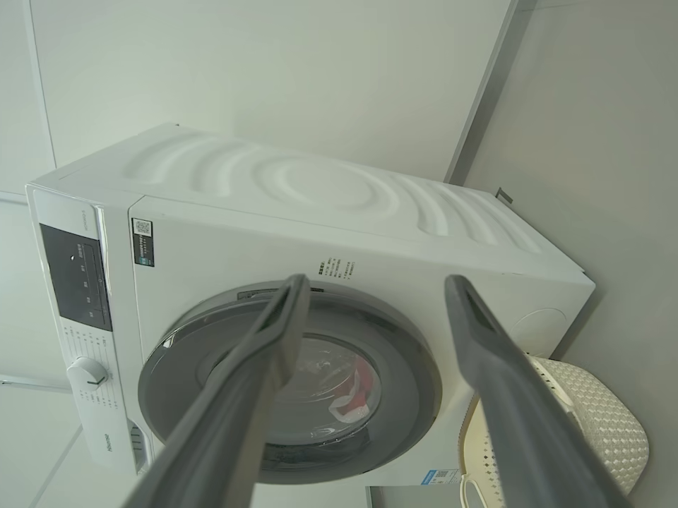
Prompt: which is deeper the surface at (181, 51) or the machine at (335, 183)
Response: The surface at (181, 51)

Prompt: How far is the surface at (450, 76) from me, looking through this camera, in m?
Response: Roughly 0.754 m

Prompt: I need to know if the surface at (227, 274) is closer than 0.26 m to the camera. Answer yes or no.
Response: No

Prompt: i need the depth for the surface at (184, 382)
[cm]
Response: Roughly 46.0 cm

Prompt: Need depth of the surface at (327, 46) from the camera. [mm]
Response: Roughly 724 mm

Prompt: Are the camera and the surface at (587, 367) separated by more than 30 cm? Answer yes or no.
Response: Yes

